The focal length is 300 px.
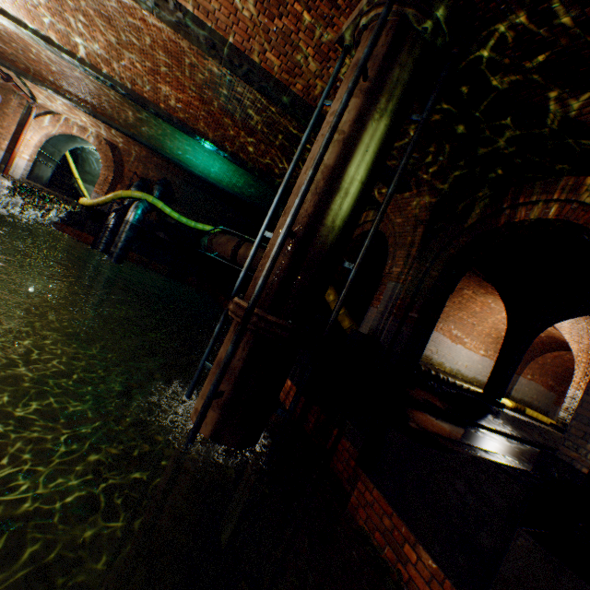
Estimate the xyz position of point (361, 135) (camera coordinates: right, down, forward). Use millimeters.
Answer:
(827, -1969, 3652)

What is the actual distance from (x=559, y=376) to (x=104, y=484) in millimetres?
25198

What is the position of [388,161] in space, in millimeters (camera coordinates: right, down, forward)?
(2086, -2970, 6578)

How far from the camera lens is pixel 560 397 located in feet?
64.5

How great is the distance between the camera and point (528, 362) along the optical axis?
59.2ft

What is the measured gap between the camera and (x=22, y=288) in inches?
576

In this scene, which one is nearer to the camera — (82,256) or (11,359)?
(11,359)

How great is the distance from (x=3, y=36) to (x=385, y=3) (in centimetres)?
1378

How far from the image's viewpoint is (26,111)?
50.6 feet

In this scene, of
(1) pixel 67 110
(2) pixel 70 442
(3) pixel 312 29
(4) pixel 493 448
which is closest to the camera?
(3) pixel 312 29

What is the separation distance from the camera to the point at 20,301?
45.8ft

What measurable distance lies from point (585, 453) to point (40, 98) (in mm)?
23402

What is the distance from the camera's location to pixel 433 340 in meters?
15.1

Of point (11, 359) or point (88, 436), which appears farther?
point (11, 359)

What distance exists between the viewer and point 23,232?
1459 centimetres

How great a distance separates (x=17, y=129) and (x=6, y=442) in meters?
16.5

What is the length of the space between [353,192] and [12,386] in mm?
11394

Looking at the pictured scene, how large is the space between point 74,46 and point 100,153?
34.0 ft

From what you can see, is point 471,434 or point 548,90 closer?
point 548,90

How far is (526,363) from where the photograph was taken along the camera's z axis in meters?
18.0

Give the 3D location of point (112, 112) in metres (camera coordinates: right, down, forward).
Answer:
(-7.49, -7.53, 12.14)

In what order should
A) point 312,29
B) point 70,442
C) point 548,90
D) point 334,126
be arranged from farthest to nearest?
point 70,442 > point 312,29 > point 548,90 > point 334,126

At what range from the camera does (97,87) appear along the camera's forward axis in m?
10.7
